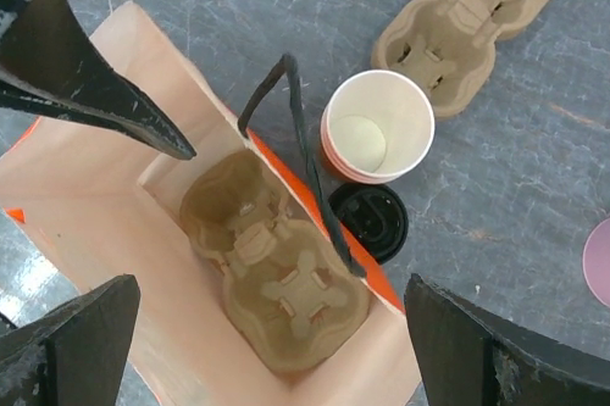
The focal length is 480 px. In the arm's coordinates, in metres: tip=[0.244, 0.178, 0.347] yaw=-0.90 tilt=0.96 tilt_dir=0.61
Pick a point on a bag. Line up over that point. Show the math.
Bag: at (93, 195)
Spot straight below the gripper: (249, 272)
Error right in the image ≈ -0.108 m
Error up in the image ≈ 0.054 m
Image right, in the arm's axes = (cos(yaw), sin(yaw)) = (cos(-0.90), sin(-0.90)) = (0.622, -0.783)
Image up, in the arm's axes = (-sin(yaw), cos(yaw)) = (0.783, 0.622)
Move = error right × image right + error up × image up = -0.108 × (0.622, -0.783) + 0.054 × (0.783, 0.622) = (-0.025, 0.118) m
Target = tip + move = (0.244, 0.178) + (-0.025, 0.118) = (0.219, 0.296) m
Distance to move = √((-0.025)² + 0.118²) = 0.121 m
Lined up before moving (within 0.02 m)? 0.121 ≥ 0.02, so no
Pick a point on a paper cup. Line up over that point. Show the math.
Paper cup: at (378, 116)
Spot straight below the gripper: (249, 272)
Error right in the image ≈ 0.123 m
Error up in the image ≈ 0.146 m
Image right, in the arm's axes = (cos(yaw), sin(yaw)) = (cos(-0.90), sin(-0.90)) = (0.622, -0.783)
Image up, in the arm's axes = (-sin(yaw), cos(yaw)) = (0.783, 0.622)
Move = error right × image right + error up × image up = 0.123 × (0.622, -0.783) + 0.146 × (0.783, 0.622) = (0.191, -0.005) m
Target = tip + move = (0.244, 0.178) + (0.191, -0.005) = (0.435, 0.173) m
Distance to move = √(0.191² + (-0.005)²) = 0.191 m
Lined up before moving (within 0.02 m)? 0.191 ≥ 0.02, so no
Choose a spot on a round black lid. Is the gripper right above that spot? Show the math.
Round black lid: at (370, 210)
Spot straight below the gripper: (249, 272)
Error right in the image ≈ 0.122 m
Error up in the image ≈ 0.059 m
Image right, in the arm's axes = (cos(yaw), sin(yaw)) = (cos(-0.90), sin(-0.90)) = (0.622, -0.783)
Image up, in the arm's axes = (-sin(yaw), cos(yaw)) = (0.783, 0.622)
Move = error right × image right + error up × image up = 0.122 × (0.622, -0.783) + 0.059 × (0.783, 0.622) = (0.122, -0.059) m
Target = tip + move = (0.244, 0.178) + (0.122, -0.059) = (0.366, 0.119) m
Distance to move = √(0.122² + (-0.059)²) = 0.136 m
Lined up (within 0.02 m)? 0.136 ≥ 0.02, so no
